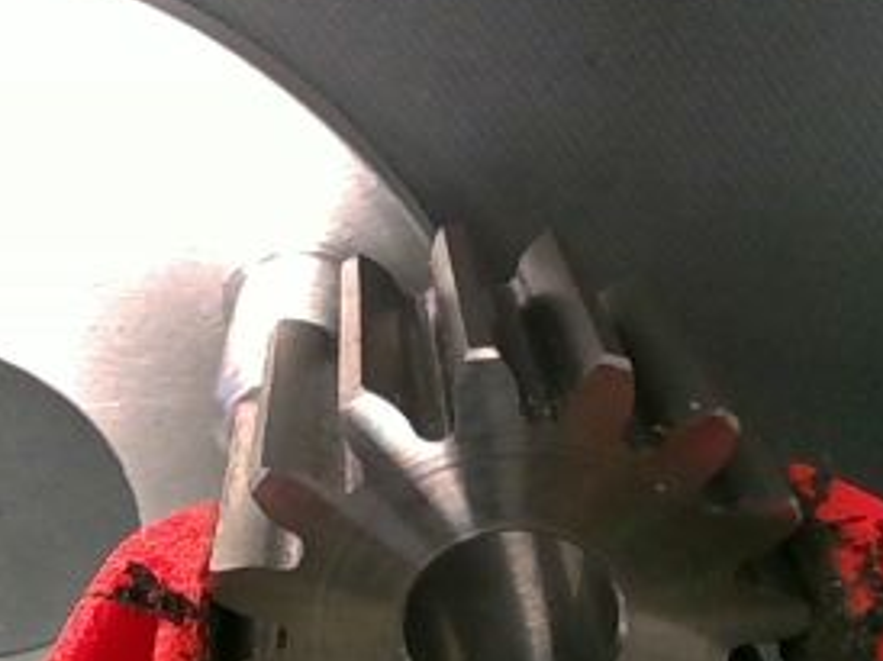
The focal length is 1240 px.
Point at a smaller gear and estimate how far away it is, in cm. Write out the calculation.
Pixel: (510, 598)
Edge pixels: (224, 519), (763, 572)
Size in pixels = √((763 - 224)² + (572 - 519)²) = 542 px
Physical size ≈ 3.7 cm
Depth = focal length · physical size / size in pixels = 1240 · 3.7 / 542 = 8.5 cm
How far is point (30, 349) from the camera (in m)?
0.133
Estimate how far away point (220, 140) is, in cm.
12.5
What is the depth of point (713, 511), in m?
0.081
